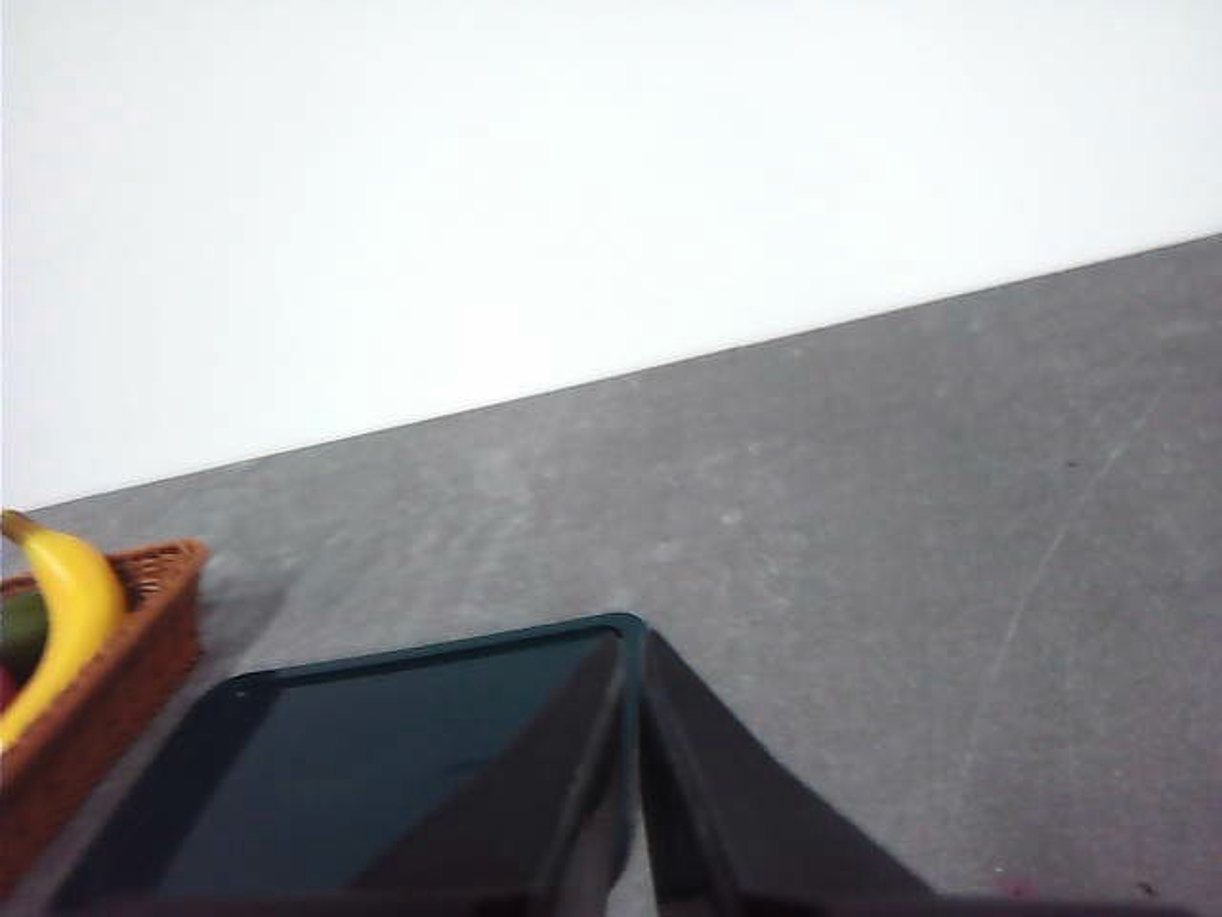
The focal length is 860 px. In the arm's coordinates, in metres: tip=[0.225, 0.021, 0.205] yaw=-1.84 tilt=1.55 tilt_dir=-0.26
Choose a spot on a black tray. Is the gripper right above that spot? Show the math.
Black tray: at (365, 767)
Where the gripper would land: below the image
Error right in the image ≈ -0.186 m
Error up in the image ≈ 0.219 m
Image right, in the arm's axes = (cos(yaw), sin(yaw)) = (cos(-1.84), sin(-1.84)) = (-0.266, -0.964)
Image up, in the arm's axes = (-sin(yaw), cos(yaw)) = (0.964, -0.266)
Move = error right × image right + error up × image up = -0.186 × (-0.266, -0.964) + 0.219 × (0.964, -0.266) = (0.261, 0.121) m
Target = tip + move = (0.225, 0.021) + (0.261, 0.121) = (0.486, 0.142) m
Distance to move = √(0.261² + 0.121²) = 0.288 m
Lined up (within 0.02 m)? 0.288 ≥ 0.02, so no
